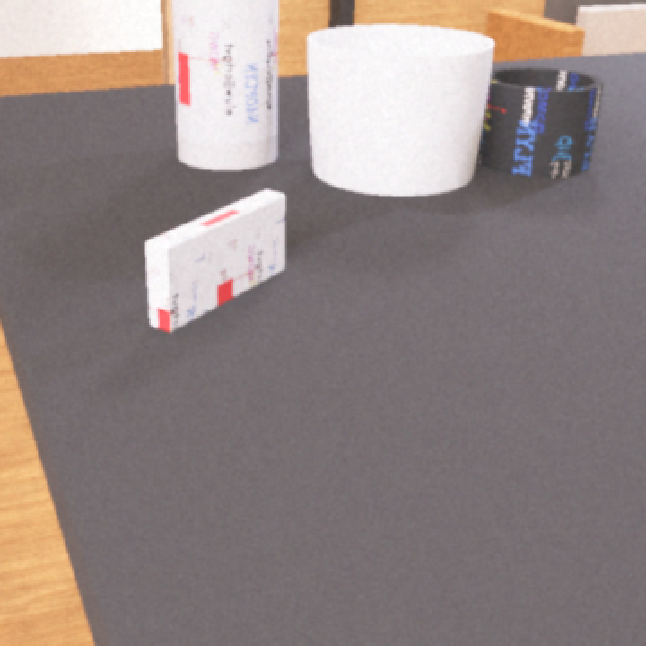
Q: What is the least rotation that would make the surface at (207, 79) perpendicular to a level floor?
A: 0°
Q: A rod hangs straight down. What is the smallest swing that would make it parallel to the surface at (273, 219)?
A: 0°
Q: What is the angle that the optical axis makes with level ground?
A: 26°
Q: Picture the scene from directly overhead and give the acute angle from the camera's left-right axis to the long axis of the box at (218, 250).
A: 58°
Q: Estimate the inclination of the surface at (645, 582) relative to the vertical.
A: 90°
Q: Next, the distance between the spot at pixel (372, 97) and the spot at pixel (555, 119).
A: 10.8 centimeters
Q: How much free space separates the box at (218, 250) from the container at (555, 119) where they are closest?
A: 18.9 centimeters
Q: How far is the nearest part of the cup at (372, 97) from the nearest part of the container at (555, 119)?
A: 0.6 centimeters
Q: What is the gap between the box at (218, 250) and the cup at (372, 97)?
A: 11.0 centimeters
